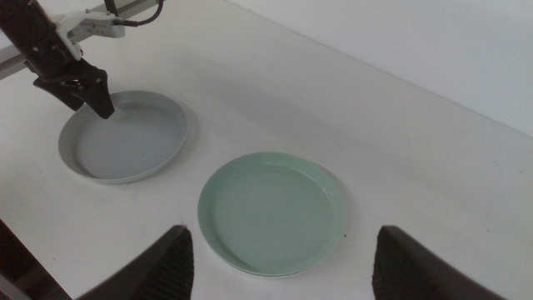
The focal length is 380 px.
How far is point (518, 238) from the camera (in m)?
0.467
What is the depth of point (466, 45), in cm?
58.0
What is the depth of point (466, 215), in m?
0.490
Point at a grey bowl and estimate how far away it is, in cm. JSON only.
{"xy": [129, 137], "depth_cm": 57.6}
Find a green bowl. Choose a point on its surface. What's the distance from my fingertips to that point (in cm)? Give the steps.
Where the fingertips would meet: pixel (284, 253), depth ≈ 11.9 cm
Green bowl: pixel (271, 212), depth ≈ 48.8 cm
Ahead = object depth - fingertip depth = 48.8 - 11.9 = 36.9 cm
Right of the fingertips ≈ 0.6 cm
Down from the fingertips ≈ 4.6 cm
Distance = √(ahead² + right² + down²) = √(36.9² + 0.6² + 4.6²) = 37.2 cm
